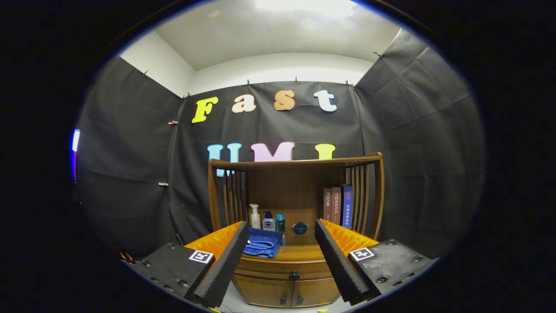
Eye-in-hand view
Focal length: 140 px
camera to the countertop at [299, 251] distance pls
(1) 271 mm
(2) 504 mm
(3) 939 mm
2
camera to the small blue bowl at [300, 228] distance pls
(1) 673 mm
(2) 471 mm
1
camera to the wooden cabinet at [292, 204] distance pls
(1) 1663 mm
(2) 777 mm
2
